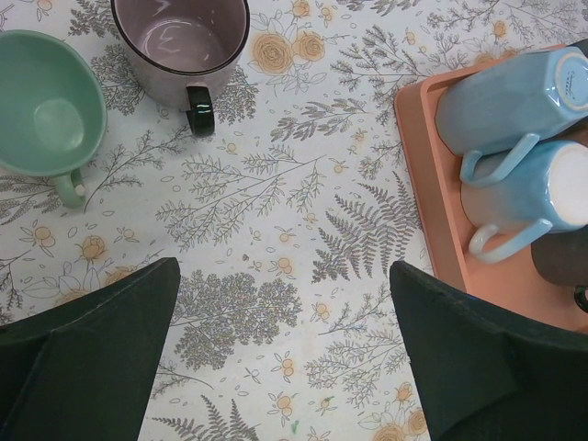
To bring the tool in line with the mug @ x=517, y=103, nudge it right.
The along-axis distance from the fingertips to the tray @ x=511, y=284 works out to 12.6 centimeters.
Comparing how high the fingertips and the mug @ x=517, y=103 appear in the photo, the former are lower.
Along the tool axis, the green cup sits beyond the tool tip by 17.2 centimeters.
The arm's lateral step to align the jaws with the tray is 25.6 centimeters right.
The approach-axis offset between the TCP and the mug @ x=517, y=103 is 18.6 centimeters.
